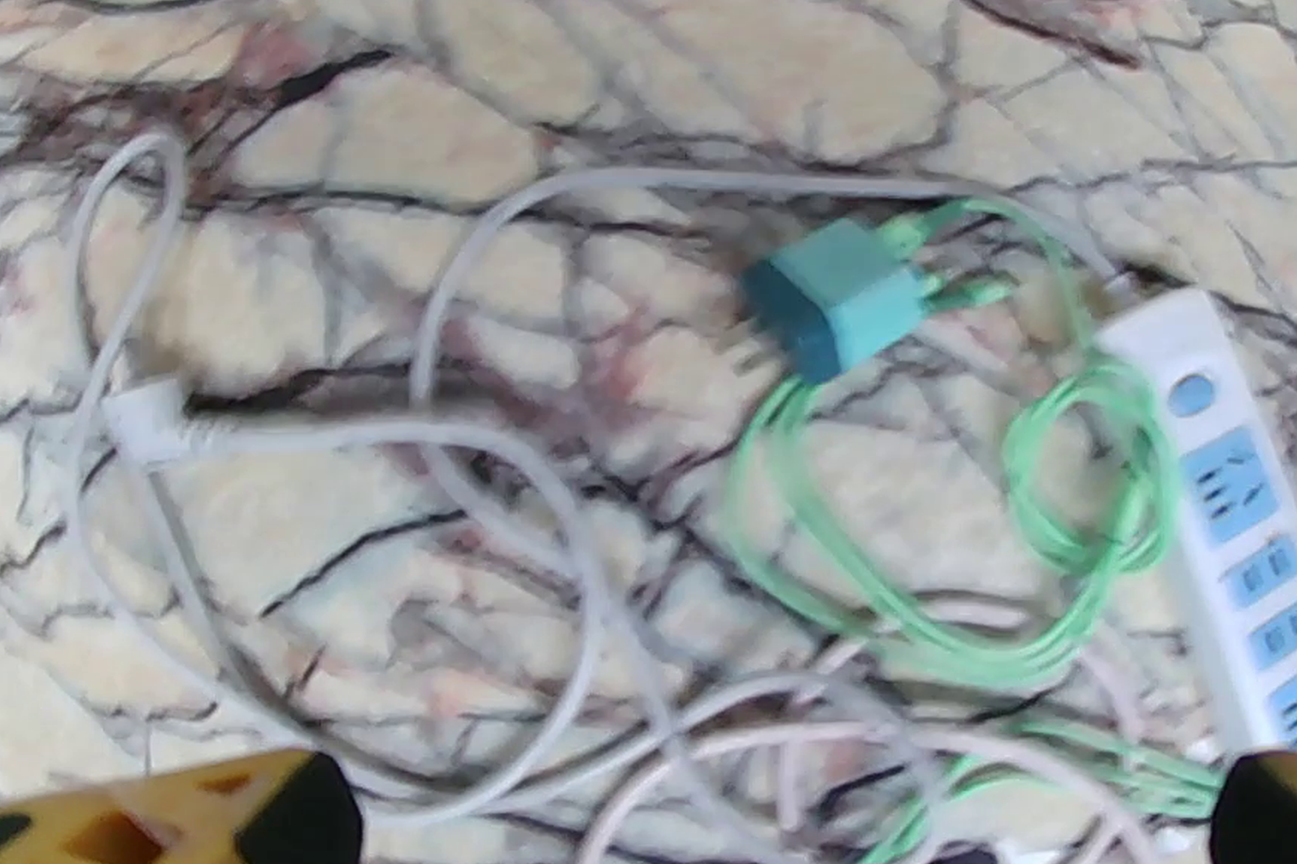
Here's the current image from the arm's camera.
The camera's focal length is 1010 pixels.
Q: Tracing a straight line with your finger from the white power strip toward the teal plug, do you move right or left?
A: Left
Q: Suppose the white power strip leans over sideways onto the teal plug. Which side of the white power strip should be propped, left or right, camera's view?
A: Left
